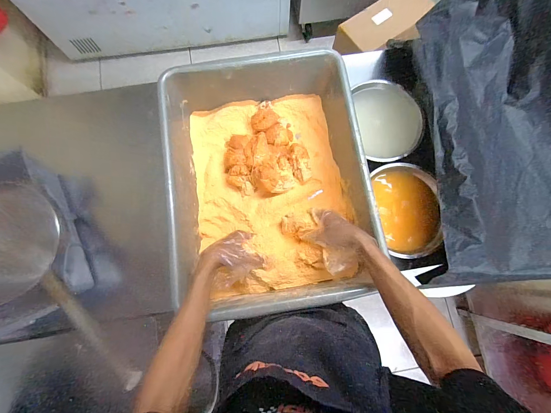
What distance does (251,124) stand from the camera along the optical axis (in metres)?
0.754

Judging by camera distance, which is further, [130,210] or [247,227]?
[130,210]

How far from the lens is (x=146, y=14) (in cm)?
158.8

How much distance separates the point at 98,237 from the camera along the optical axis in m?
0.747

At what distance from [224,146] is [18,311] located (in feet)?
2.158

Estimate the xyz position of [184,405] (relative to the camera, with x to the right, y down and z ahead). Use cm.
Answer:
(-12.9, 28.0, 37.7)

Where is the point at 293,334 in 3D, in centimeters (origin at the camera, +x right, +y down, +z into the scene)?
(3.0, 22.0, 46.1)

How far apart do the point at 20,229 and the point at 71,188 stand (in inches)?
6.01

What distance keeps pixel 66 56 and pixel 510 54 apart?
7.287ft

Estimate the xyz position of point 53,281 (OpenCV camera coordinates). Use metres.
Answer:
(-0.476, 0.160, 0.574)

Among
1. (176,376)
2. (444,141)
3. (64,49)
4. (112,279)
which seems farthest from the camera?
(64,49)

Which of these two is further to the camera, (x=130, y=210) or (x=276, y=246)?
(x=130, y=210)

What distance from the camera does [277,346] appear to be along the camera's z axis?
44.0cm

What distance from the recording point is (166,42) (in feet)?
5.831

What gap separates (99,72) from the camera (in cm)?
177.9

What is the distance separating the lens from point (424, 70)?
64.3 cm

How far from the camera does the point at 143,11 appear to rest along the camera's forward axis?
1553 millimetres

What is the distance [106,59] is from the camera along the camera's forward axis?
5.725ft

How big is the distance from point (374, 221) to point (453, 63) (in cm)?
44.7

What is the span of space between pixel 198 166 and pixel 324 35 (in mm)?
1563

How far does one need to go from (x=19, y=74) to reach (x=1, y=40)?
0.589ft

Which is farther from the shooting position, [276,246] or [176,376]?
[276,246]

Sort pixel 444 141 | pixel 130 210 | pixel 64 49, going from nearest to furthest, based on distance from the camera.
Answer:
1. pixel 444 141
2. pixel 130 210
3. pixel 64 49
